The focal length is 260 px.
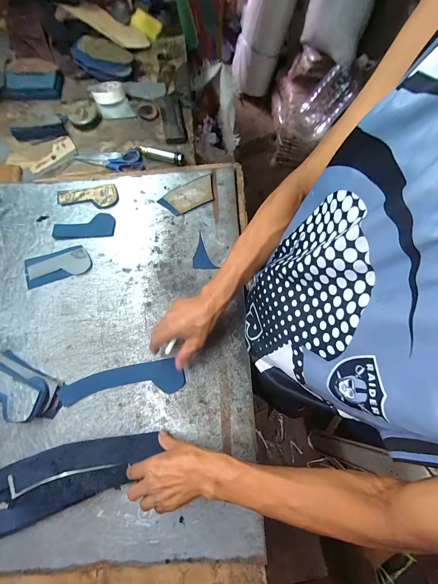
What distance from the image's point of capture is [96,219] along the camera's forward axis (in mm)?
605

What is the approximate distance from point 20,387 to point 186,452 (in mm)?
321

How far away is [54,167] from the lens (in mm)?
684

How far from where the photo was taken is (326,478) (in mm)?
296

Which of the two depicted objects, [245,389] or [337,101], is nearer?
[245,389]

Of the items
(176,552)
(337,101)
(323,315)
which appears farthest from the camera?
(337,101)

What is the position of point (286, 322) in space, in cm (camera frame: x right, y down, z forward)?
(9.1, 4.3, 33.8)

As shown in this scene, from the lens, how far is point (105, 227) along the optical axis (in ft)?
1.95

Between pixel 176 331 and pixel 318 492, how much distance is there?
0.966 ft

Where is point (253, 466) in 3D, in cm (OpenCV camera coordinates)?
(4.7, 23.5, 32.4)

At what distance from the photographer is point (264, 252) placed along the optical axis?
41.5cm

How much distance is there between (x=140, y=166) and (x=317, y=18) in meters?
1.53

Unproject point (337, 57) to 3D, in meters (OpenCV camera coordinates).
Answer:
(0.674, -1.303, 1.517)

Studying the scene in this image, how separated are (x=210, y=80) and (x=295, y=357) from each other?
3.685 feet

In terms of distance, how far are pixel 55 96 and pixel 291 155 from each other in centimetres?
134.2

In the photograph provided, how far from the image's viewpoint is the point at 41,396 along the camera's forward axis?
0.45 meters

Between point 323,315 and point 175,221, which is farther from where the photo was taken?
point 175,221

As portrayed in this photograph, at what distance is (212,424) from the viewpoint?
0.45 metres

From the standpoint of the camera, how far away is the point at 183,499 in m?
0.33

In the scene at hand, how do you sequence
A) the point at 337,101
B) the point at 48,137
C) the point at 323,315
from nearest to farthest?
the point at 323,315
the point at 48,137
the point at 337,101

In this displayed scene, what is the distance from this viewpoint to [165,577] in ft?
1.24

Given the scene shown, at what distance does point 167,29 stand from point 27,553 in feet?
4.38

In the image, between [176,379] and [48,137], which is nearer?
[176,379]
